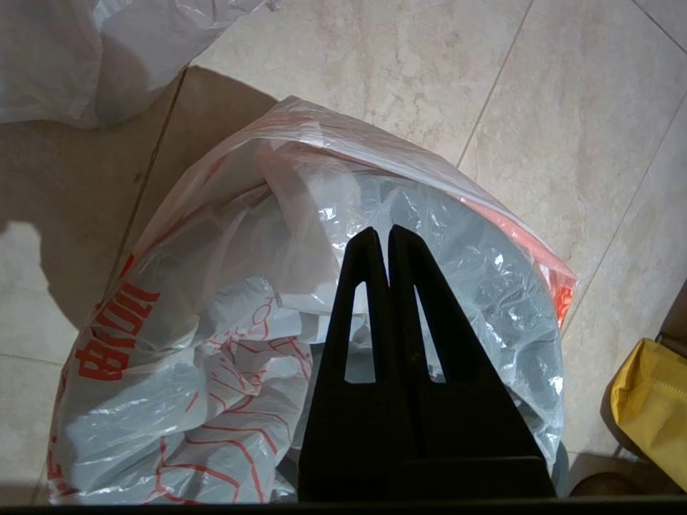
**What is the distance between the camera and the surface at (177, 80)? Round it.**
I'd say 0.41 m.

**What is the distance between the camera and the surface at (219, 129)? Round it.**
I'd say 0.43 m.

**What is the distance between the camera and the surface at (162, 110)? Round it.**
I'd say 0.41 m.

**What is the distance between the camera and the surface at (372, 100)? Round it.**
I'd say 0.48 m.

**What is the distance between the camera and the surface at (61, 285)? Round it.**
I'd say 0.42 m.

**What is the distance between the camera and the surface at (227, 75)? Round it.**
I'd say 0.42 m.

